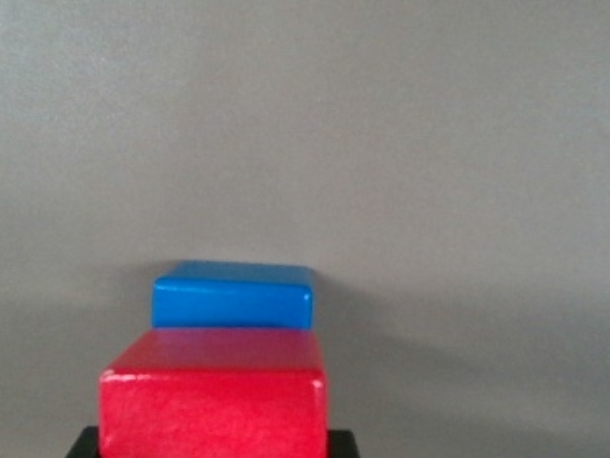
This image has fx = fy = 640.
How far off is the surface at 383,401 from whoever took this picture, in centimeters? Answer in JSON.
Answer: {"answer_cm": 24.4}
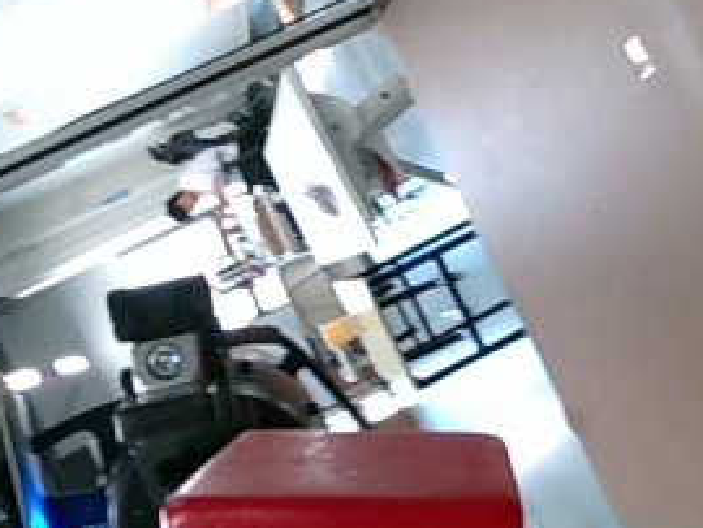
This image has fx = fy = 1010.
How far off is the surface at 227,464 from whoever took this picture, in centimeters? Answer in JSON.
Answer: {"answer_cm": 15.9}
